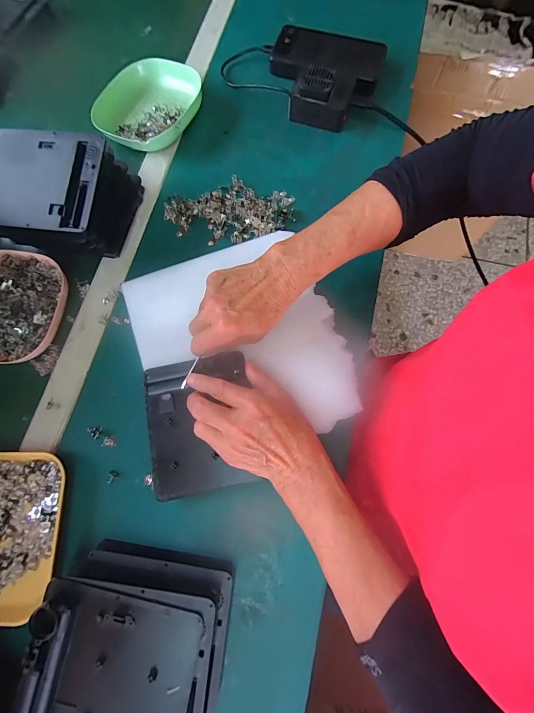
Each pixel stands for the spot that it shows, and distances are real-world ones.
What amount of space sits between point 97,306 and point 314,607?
0.387 m

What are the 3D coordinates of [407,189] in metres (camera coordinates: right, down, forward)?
(0.125, -0.151, 0.279)

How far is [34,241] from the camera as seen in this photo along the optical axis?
1.146ft

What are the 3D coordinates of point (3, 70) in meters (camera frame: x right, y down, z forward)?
(-0.404, -0.439, 0.450)

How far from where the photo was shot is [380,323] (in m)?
1.123

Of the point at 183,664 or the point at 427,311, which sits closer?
the point at 183,664

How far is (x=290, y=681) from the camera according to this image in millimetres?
288

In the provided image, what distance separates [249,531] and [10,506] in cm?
24.3

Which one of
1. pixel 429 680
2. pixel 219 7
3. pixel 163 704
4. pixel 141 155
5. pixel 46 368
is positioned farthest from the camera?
pixel 219 7

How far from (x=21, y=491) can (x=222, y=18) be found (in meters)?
0.718

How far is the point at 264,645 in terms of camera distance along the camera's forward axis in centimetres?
29.1

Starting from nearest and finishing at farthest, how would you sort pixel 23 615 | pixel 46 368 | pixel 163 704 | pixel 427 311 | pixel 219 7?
pixel 163 704 → pixel 23 615 → pixel 46 368 → pixel 219 7 → pixel 427 311

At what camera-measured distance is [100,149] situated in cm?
31.9

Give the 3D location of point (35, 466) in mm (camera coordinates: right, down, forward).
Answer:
(-242, 113, 324)

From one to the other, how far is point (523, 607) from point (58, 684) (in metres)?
0.331

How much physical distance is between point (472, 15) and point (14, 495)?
144.4cm

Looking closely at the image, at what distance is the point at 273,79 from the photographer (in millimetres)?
454

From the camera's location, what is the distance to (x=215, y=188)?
40.5 centimetres

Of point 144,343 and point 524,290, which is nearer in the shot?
point 524,290

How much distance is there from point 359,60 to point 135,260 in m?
0.412

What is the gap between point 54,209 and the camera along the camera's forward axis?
316 millimetres

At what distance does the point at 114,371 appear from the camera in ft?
1.164

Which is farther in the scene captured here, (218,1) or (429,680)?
(218,1)
